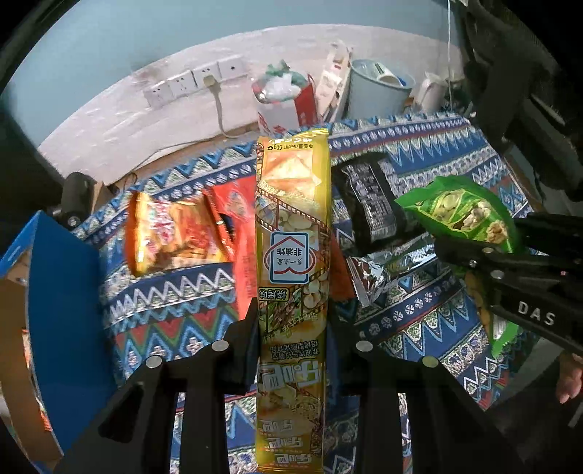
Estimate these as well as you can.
Along the optical axis, pixel (x=254, y=145) lies beyond the orange bag located at (x=171, y=233) by 7 centimeters.
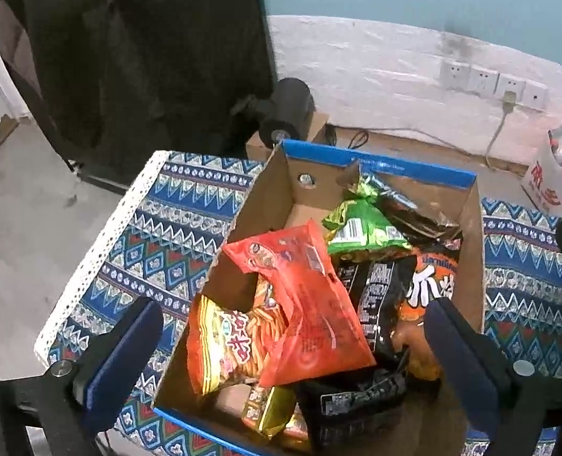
Along the optical axis, the patterned blue cloth located at (x=167, y=215) lies beyond the yellow-red bag located at (x=225, y=342) by 24 centimeters.
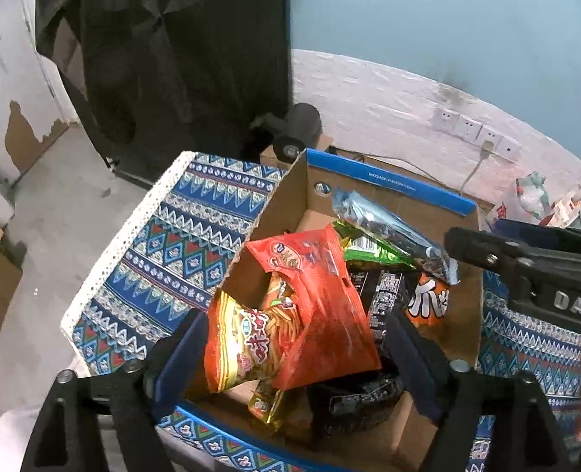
Along the optical axis, the cardboard box located at (x=383, y=195) lies beyond pixel (x=367, y=275) by 5 centimeters.
